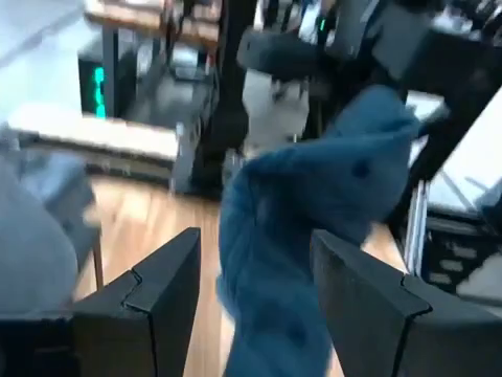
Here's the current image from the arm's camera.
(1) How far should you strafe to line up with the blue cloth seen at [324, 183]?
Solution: right 4.0 centimetres
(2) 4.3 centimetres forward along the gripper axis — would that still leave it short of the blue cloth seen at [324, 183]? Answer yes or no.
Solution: yes
